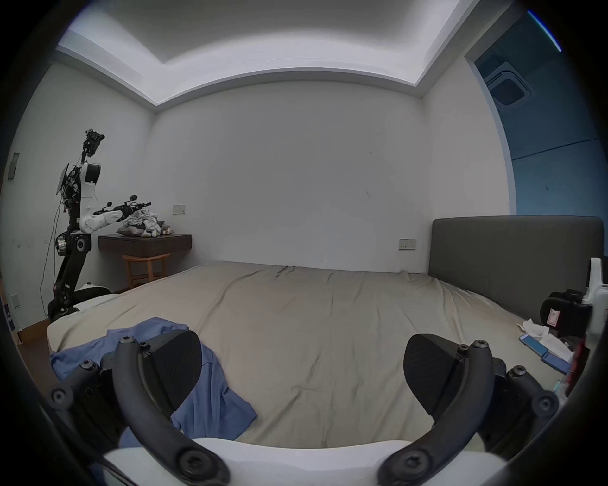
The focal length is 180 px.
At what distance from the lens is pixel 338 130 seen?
4.508 ft

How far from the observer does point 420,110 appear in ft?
4.205

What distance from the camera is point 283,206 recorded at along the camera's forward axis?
1465mm

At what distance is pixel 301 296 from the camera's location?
0.885m

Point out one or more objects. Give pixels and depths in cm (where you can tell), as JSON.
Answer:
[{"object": "shirt", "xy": [217, 398]}, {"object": "shelf", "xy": [144, 243], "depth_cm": 97.0}, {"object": "wooden stool", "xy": [144, 270]}]

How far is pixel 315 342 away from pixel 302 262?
39.44 inches

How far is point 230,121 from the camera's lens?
1413mm

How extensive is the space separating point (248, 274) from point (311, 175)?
92.4 centimetres

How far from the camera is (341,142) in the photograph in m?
1.385

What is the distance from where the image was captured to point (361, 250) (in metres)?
1.462

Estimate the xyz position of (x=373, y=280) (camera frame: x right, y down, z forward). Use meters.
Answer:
(0.491, 0.258, 1.205)

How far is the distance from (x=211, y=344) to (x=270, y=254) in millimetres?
1094

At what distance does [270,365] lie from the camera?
0.390m

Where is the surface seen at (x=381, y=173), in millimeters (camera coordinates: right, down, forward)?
(664, -604, 1389)

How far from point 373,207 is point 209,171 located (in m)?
1.528

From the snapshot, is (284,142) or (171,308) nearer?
(171,308)

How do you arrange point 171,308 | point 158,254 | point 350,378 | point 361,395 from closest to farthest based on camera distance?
1. point 361,395
2. point 350,378
3. point 171,308
4. point 158,254

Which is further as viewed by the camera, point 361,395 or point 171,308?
point 171,308
